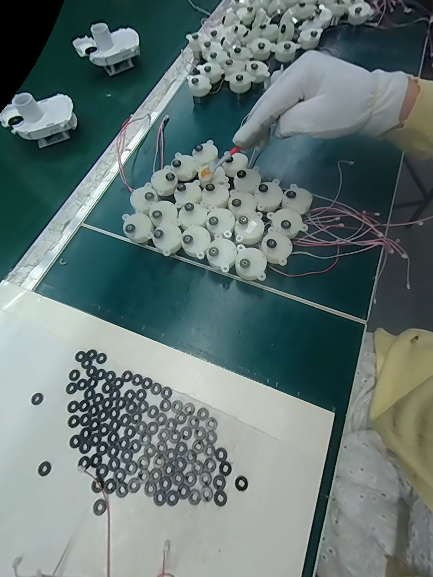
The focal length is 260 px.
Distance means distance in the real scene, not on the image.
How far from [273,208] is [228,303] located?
12.1cm

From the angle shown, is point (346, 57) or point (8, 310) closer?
point (8, 310)

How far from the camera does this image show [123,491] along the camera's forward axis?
221 mm

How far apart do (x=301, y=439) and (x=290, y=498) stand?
4.4 centimetres

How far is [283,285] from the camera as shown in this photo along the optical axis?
28.9cm

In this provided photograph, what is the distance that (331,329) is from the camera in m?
0.268

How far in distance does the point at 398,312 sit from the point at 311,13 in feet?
3.244

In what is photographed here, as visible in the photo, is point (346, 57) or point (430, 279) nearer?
point (346, 57)

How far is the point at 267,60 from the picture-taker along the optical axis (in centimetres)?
43.0

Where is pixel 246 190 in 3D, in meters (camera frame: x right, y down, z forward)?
(0.035, -0.115, 0.310)

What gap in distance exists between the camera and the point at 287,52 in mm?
409

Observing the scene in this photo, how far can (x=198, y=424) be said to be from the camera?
239 mm

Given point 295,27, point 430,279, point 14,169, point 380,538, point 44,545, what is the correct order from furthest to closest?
point 430,279
point 14,169
point 295,27
point 380,538
point 44,545

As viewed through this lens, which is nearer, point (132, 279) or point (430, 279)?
point (132, 279)

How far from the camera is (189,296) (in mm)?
289

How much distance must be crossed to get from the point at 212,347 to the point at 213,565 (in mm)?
164

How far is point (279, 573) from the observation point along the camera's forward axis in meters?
0.199

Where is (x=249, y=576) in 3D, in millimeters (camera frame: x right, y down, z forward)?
(25, 215, 198)

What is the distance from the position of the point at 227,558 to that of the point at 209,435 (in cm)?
8.3

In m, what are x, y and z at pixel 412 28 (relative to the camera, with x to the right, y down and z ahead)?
(0.325, -0.432, 0.440)

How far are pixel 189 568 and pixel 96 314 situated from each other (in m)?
0.231

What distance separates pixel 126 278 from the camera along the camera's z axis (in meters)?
0.301

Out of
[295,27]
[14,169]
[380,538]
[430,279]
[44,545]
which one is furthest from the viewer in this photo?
[430,279]
